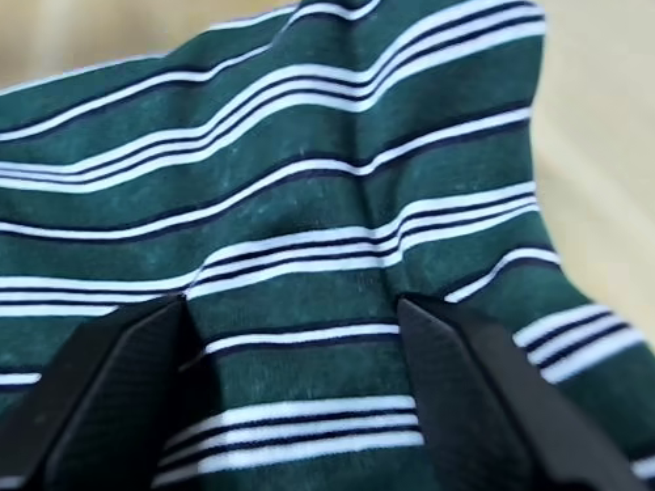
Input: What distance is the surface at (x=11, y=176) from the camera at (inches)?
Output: about 4 inches
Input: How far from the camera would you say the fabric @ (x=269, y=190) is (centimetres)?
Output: about 10 centimetres
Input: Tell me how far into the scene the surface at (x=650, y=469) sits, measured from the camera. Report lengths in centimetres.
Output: about 7 centimetres
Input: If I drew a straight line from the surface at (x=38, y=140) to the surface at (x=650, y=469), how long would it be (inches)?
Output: about 7 inches
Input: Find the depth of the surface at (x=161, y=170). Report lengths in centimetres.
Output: about 12 centimetres
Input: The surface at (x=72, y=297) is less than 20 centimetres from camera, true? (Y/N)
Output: Y
